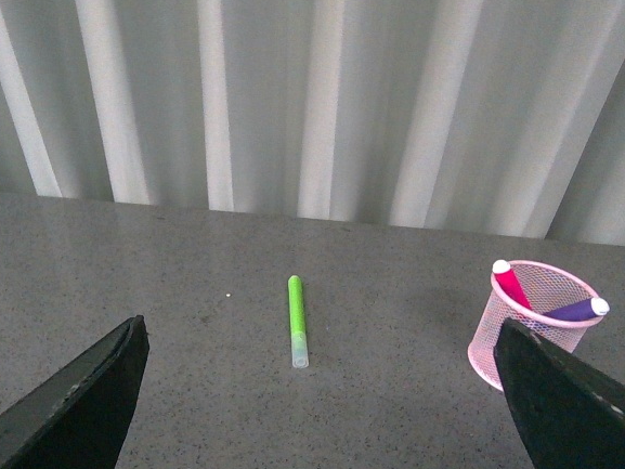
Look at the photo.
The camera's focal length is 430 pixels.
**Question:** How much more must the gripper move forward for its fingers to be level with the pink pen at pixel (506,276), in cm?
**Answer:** 25.0 cm

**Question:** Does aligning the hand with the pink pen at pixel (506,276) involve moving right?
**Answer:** yes

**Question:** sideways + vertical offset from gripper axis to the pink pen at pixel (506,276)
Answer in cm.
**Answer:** 20.1 cm right, 15.4 cm down

